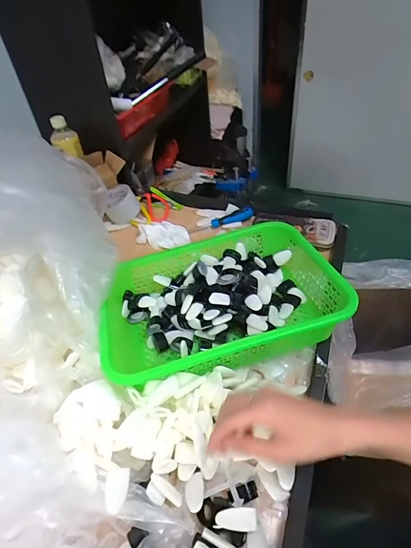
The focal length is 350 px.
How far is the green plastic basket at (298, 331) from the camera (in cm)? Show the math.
Endpoints: (100, 364), (355, 290)
Real size ≈ 42.2 cm
Size in pixels = sqrt((355 - 100)^2 + (364 - 290)^2) = 266 px
Depth = focal length * real size / size in pixels = 350 * 42.2 / 266 = 55.5 cm
